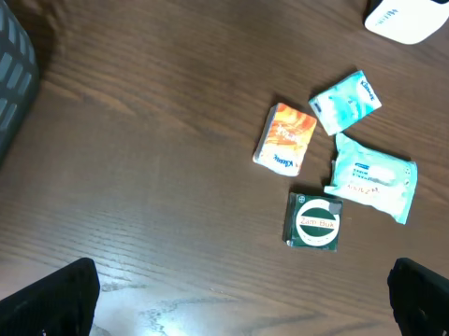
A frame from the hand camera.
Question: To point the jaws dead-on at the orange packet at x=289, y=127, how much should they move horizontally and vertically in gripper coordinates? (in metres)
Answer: right 0.056 m / down 0.040 m

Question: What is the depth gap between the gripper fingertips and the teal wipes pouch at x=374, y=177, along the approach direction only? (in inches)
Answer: 10.1 in

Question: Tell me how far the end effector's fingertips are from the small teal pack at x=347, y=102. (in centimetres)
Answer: 32.3 cm

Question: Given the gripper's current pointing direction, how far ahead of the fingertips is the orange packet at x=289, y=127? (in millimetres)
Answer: 266 mm

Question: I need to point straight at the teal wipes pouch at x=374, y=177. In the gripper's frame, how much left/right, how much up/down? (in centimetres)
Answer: right 16.3 cm / down 10.0 cm

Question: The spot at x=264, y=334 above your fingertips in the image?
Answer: no

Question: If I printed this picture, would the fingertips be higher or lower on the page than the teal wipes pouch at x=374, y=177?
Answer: lower

